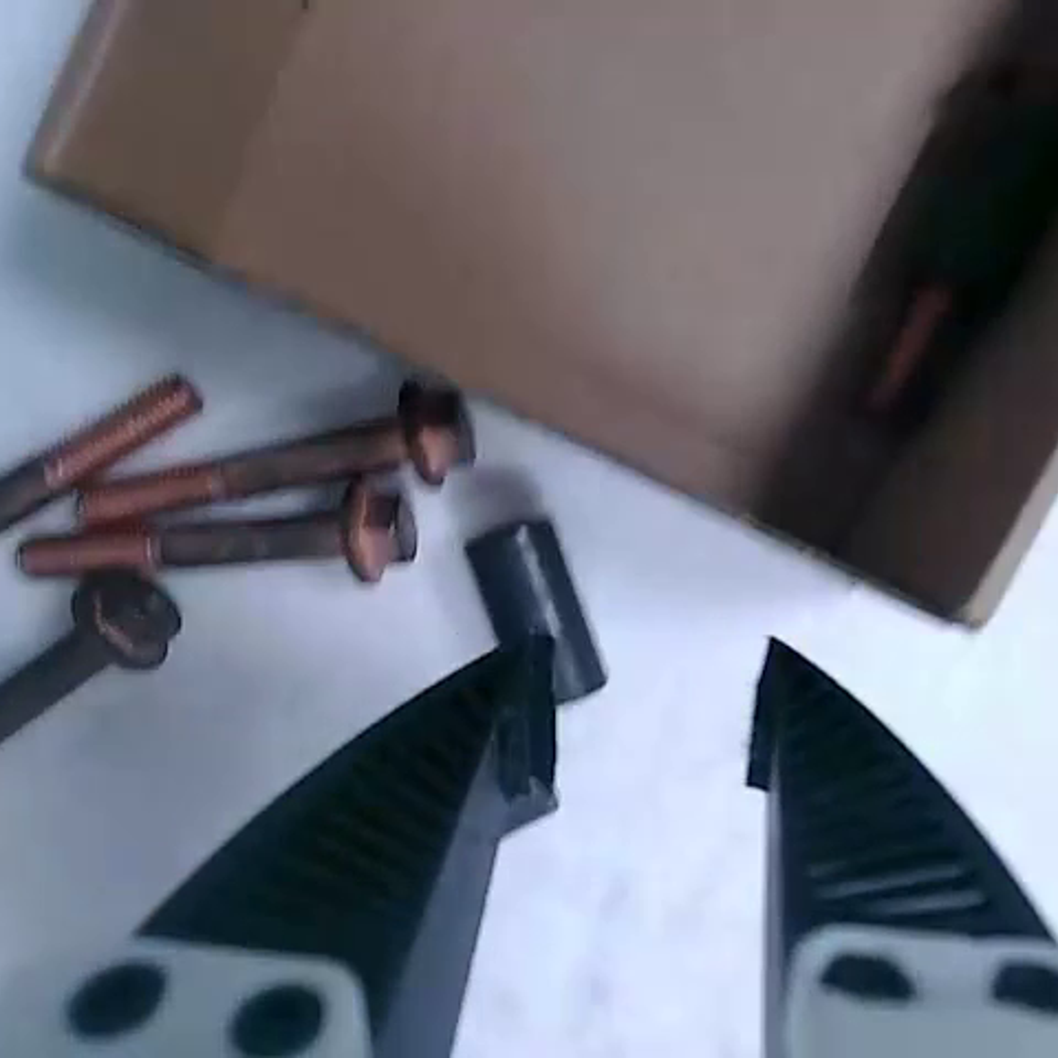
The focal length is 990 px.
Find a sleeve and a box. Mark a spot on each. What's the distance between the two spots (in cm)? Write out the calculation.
Sleeve: at (538, 602), depth ≈ 17.8 cm
Box: at (534, 243), depth ≈ 18.9 cm
Offset across the image ≈ 6.8 cm
Depth offset = 18.9 − 17.8 = 1.1 cm
Distance = √(offset across the image² + depth offset²) = √(6.8² + 1.1²) = 6.9 cm
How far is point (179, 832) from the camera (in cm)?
19.8
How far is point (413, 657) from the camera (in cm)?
19.6
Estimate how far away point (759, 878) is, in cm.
19.9
